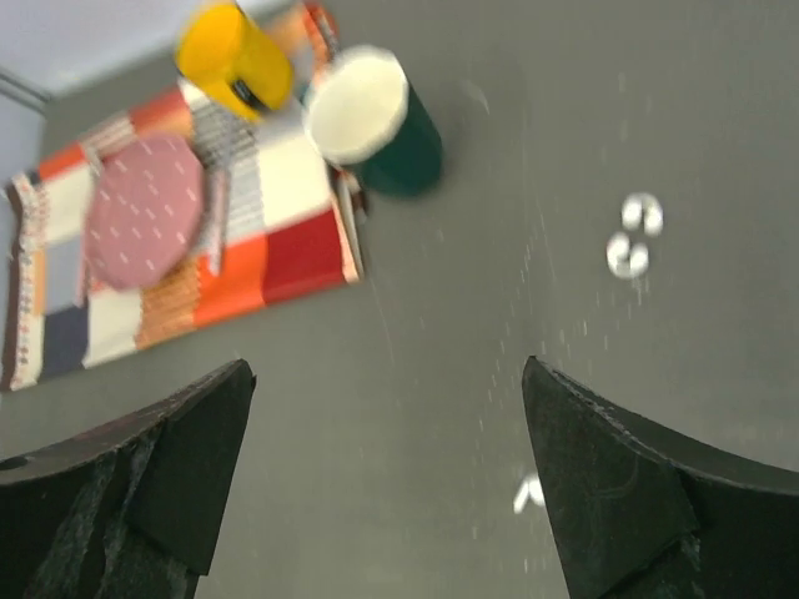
Figure out the length of the green mug.
A: 11.7 centimetres
B: 4.7 centimetres
C: 7.4 centimetres
D: 3.0 centimetres

A

For a 3 centimetres opening, is the green mug narrow enough?
A: No
B: Yes

A

How far into the scene is the green mug, counting from the camera?
A: 65.8 centimetres
B: 36.7 centimetres

B

